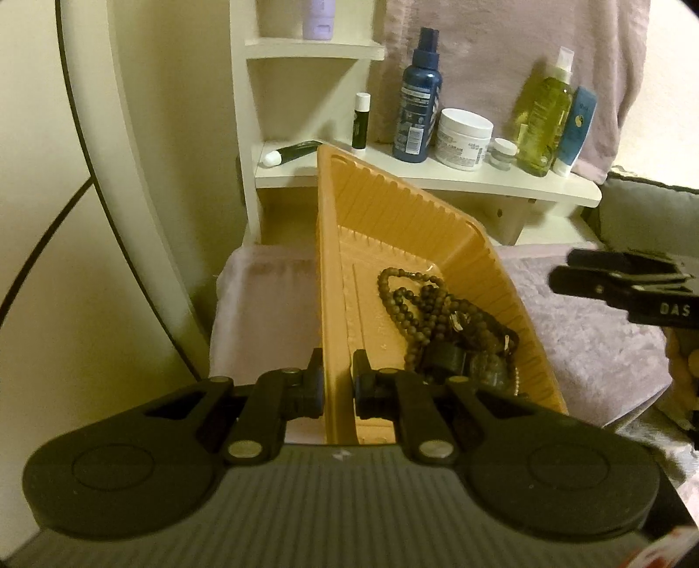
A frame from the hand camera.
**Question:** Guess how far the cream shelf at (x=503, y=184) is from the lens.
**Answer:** Estimated at 34.5 cm.

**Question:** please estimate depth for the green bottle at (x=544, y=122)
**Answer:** Estimated at 32.2 cm.

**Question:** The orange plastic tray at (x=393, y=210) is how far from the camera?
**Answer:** Estimated at 32.9 cm.

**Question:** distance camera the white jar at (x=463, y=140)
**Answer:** Around 32.5 cm.

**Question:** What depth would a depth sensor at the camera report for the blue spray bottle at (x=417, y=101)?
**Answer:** 29.7 cm or so.

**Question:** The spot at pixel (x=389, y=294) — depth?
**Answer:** It's roughly 29.3 cm from the lens.

